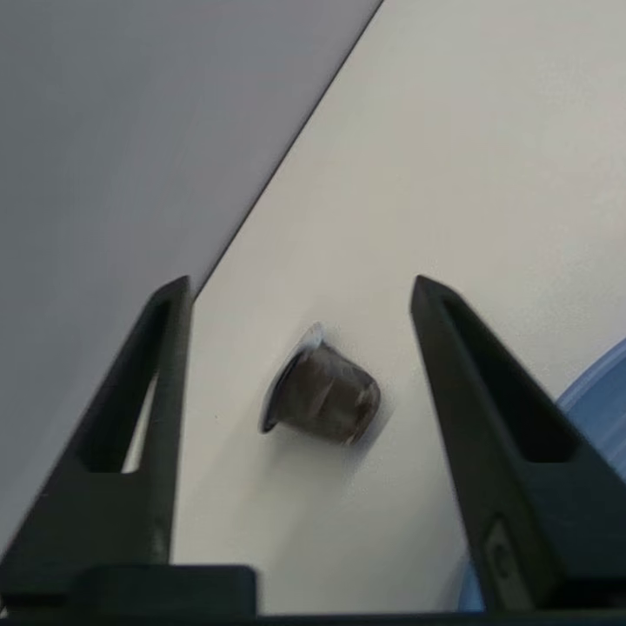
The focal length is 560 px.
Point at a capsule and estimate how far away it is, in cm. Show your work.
Location: (322, 395)
Edge pixels: (280, 375), (363, 436)
Size in the image = √((363 - 280)² + (436 - 375)²) = 103 px
Physical size ≈ 2.9 cm
Depth = focal length · physical size / size in the image = 560 · 2.9 / 103 = 15.8 cm
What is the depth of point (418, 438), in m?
0.163
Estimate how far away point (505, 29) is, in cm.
19.0
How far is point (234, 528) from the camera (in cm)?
17.8
